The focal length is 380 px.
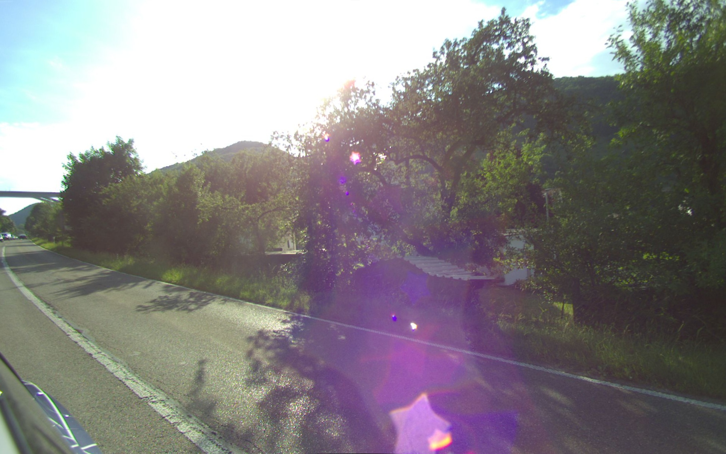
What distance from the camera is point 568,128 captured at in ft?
26.4

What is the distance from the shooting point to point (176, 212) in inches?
681

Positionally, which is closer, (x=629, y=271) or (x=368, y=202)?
(x=629, y=271)

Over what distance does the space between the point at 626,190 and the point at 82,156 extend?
34458 millimetres

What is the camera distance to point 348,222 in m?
10.9

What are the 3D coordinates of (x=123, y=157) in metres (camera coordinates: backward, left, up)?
(-30.56, 18.97, 5.33)

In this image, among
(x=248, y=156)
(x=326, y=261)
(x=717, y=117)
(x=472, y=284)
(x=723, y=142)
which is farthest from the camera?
(x=248, y=156)

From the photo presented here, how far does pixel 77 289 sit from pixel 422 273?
9.00 metres

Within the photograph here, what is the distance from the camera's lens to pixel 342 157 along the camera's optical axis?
8.75m

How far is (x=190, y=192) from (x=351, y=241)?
1164 centimetres

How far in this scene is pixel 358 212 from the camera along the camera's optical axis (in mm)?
8803

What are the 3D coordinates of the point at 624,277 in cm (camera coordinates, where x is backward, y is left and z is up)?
(-562, -398, -75)

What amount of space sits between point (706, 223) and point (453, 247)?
6.14 metres

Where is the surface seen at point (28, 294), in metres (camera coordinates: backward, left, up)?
(-9.11, 7.95, -1.61)

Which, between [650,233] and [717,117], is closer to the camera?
[717,117]

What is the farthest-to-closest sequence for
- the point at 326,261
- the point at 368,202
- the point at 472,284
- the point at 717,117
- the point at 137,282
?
the point at 137,282 > the point at 326,261 > the point at 368,202 > the point at 472,284 > the point at 717,117

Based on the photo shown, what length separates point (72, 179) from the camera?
27.1 m

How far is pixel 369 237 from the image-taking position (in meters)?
9.23

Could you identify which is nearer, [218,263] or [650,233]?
[650,233]

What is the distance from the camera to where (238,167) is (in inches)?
842

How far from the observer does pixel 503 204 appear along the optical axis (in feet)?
40.7

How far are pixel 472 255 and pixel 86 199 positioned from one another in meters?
28.9

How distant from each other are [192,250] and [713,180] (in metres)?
16.6
